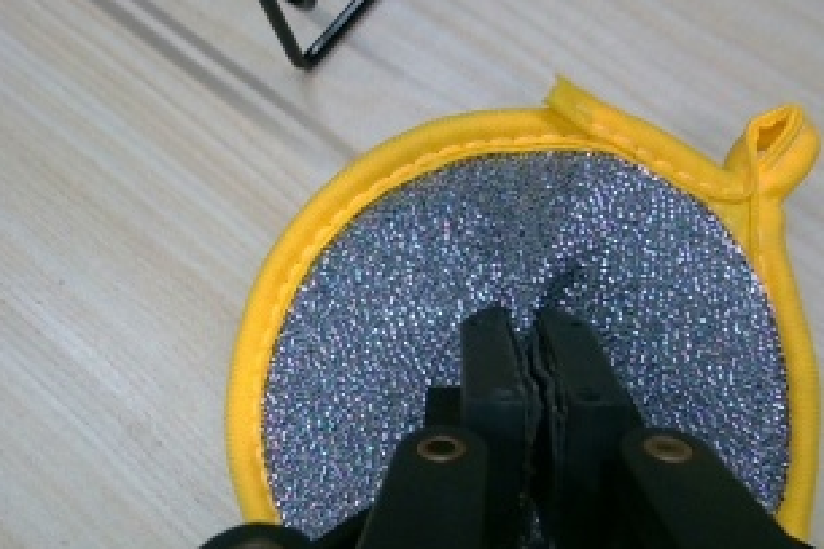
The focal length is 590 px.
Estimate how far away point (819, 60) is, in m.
0.17
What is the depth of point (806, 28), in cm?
17.4
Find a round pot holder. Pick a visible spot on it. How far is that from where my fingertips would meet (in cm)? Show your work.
Where the fingertips would meet: at (513, 364), depth: about 11.2 cm
Round pot holder: at (526, 211), depth: about 11.8 cm
Ahead = object depth - fingertip depth = 11.8 - 11.2 = 0.6 cm
Right of the fingertips: about 0.3 cm
Down from the fingertips: about -3.0 cm
Distance = sqrt(ahead^2 + right^2 + down^2) = sqrt(0.6^2 + 0.3^2 + (-3.0)^2) = 3.1 cm
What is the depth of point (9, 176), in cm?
17.0
